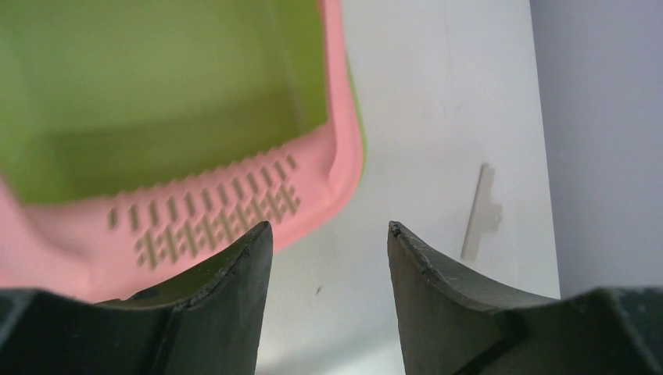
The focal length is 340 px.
(1) Compare pixel (x=269, y=125) with pixel (x=92, y=271): which one is closer to the camera?
Solution: pixel (x=92, y=271)
(2) I need to know if pixel (x=98, y=180) is closer than 10 cm to the camera.
Solution: nope
(3) Tell me if pixel (x=334, y=151) is nearer to the camera than 60 cm.
Solution: yep
(4) What depth does the camera see pixel (x=94, y=244) at? (in centimetres)
Solution: 21.2 cm
(5) How far does pixel (x=94, y=244) sit from pixel (x=36, y=276)? (in centimetres)
Solution: 3.2 cm
(6) what is distance of pixel (x=558, y=281) to the camera
(in centimetres)
Solution: 66.4 cm
